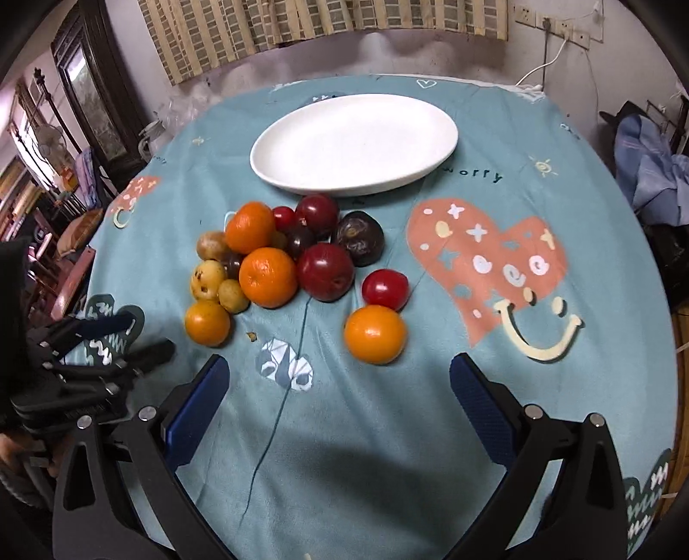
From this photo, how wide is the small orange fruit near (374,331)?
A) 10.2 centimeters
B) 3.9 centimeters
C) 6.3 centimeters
B
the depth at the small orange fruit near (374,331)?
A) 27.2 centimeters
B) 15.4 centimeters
B
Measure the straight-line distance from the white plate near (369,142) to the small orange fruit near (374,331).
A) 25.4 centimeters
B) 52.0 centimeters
A
